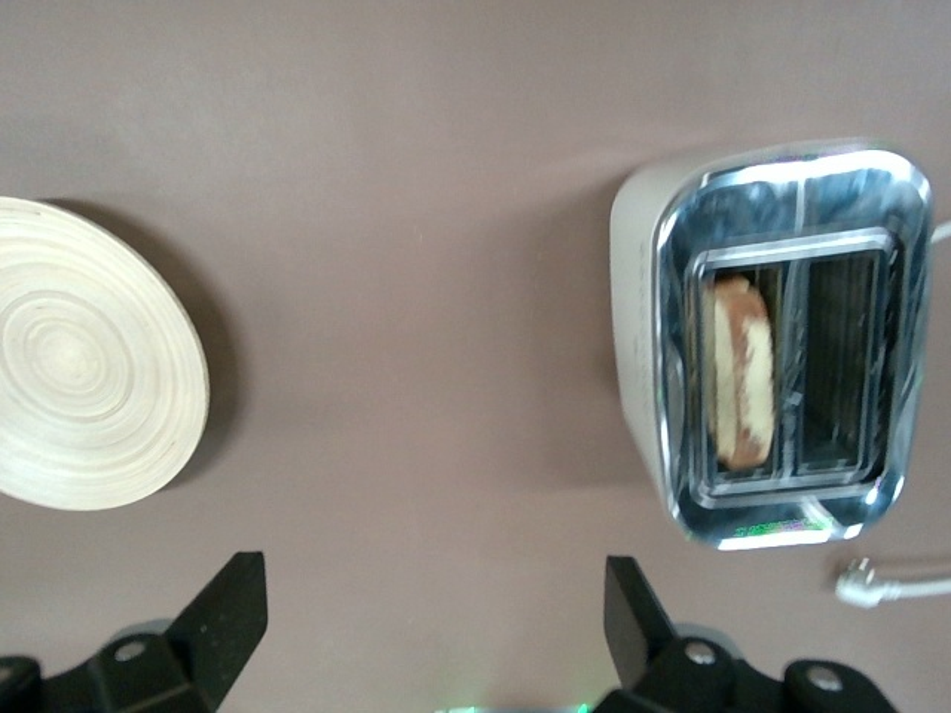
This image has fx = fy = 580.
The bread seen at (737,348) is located 23.5cm from the end effector's fingertips.
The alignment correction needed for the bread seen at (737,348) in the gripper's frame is 15.9cm right and 4.7cm up.
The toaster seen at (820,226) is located 27.9cm from the end effector's fingertips.
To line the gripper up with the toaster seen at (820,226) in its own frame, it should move 19.9cm right and 11.4cm up.
